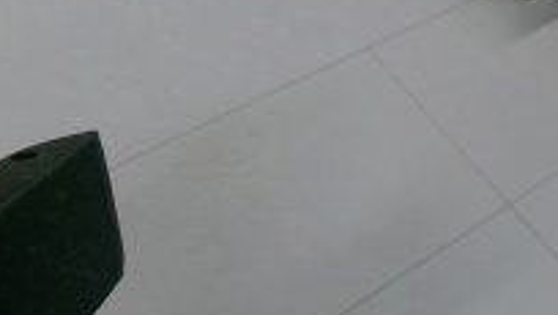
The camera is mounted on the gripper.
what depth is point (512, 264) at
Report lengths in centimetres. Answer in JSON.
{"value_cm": 20}
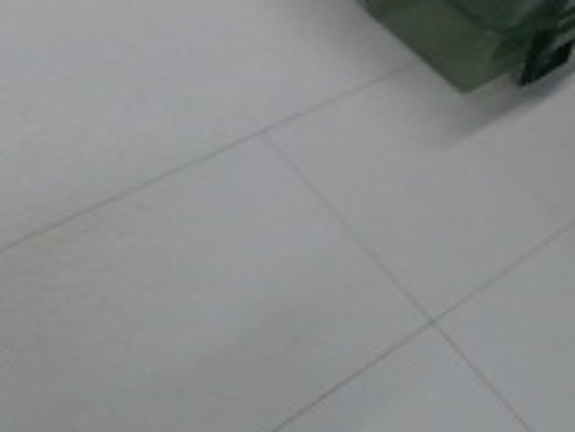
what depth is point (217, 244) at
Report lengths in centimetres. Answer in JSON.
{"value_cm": 23}
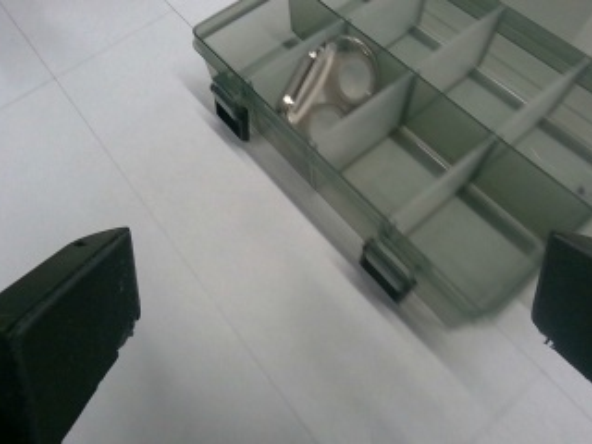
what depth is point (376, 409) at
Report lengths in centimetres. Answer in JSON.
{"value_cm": 17}
